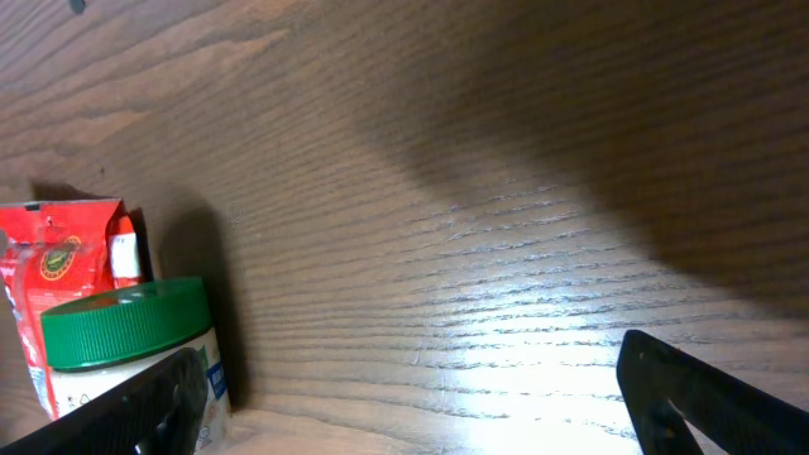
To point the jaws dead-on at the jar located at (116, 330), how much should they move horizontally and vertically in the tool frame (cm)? It's 11.7 centimeters left and 3.8 centimeters down in the gripper's frame.
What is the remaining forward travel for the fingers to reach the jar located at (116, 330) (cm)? 6.2 centimeters along the approach axis.
